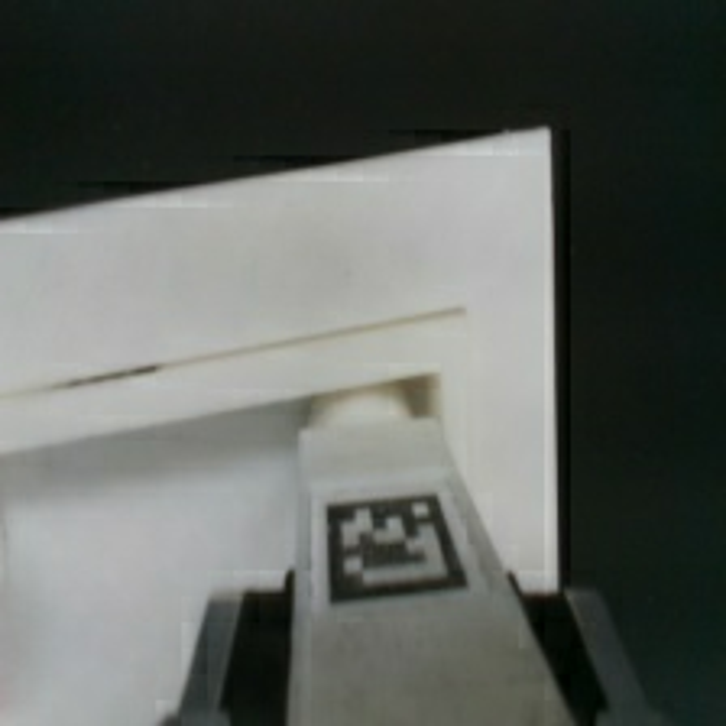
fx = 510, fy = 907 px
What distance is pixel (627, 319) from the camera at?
148mm
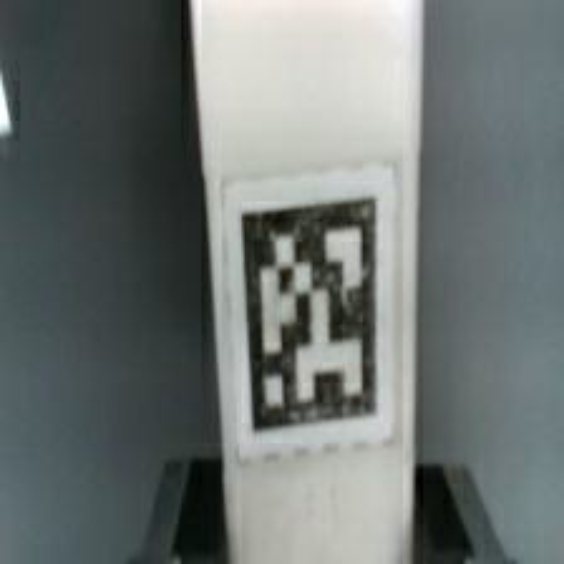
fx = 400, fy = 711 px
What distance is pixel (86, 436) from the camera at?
117mm
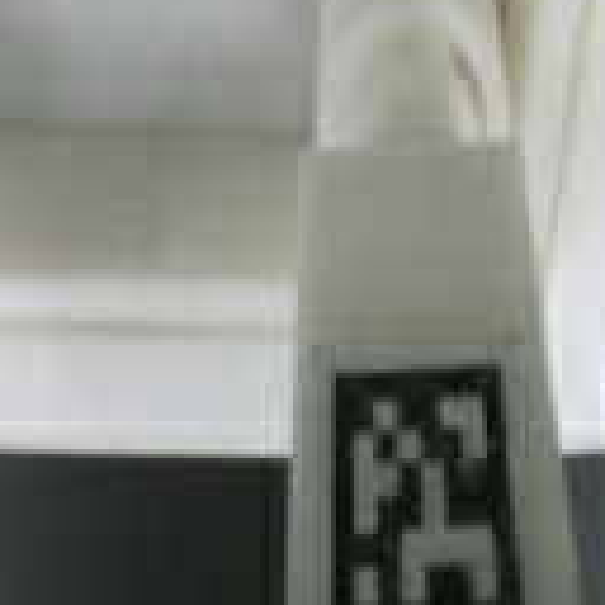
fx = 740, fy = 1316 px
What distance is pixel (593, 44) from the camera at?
121mm
